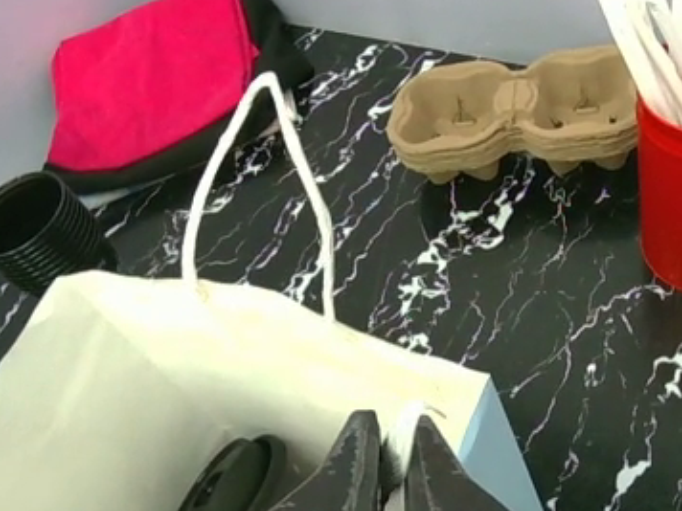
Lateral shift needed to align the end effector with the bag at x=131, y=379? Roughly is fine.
Left: 5 inches
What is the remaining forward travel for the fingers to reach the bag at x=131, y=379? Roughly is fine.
6 inches
